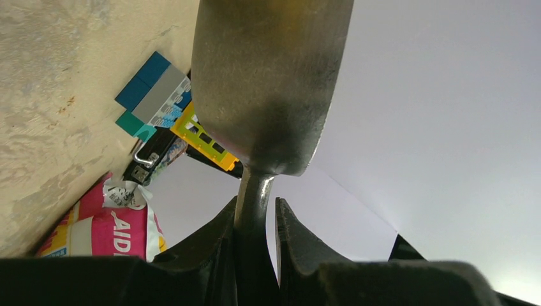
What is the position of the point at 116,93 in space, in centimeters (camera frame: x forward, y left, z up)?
(26.2, 15.3, 6.0)

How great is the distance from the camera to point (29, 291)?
3.0cm

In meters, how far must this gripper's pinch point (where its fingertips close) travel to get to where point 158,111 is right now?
0.185

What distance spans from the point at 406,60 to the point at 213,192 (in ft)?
2.286

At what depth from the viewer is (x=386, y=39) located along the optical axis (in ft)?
1.480

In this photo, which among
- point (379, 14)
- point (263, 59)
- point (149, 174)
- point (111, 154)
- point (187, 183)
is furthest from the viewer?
point (187, 183)

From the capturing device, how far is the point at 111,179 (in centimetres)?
45.9

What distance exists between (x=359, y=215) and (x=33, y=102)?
1.072 meters

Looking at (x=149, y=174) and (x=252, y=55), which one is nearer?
(x=252, y=55)

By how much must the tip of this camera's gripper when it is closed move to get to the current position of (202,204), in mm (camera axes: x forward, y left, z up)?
(765, 233, -141)

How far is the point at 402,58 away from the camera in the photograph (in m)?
0.466

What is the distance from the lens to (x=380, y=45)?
467 millimetres

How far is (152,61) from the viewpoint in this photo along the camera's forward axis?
27.1 centimetres

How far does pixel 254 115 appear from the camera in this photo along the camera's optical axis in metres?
0.086

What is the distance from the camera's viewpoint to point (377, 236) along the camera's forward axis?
3.626ft

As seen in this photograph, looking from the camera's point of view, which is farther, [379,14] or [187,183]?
[187,183]

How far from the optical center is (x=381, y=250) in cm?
110.4

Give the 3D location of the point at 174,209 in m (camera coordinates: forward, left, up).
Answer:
(0.884, 0.325, -0.175)

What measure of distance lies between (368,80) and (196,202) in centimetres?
65.0

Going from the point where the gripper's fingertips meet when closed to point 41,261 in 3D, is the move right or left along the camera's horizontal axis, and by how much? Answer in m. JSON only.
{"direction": "left", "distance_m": 0.020}

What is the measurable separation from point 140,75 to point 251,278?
24.9 centimetres

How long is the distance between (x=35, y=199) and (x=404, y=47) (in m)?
0.533

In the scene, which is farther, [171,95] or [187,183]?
[187,183]

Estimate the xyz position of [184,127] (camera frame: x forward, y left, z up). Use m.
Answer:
(0.372, 0.122, 0.038)

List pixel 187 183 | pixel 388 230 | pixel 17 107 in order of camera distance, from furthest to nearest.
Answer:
pixel 388 230, pixel 187 183, pixel 17 107

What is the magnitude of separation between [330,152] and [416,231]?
513 millimetres

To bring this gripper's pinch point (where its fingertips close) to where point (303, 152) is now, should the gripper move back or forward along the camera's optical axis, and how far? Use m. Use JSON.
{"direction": "back", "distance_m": 0.056}
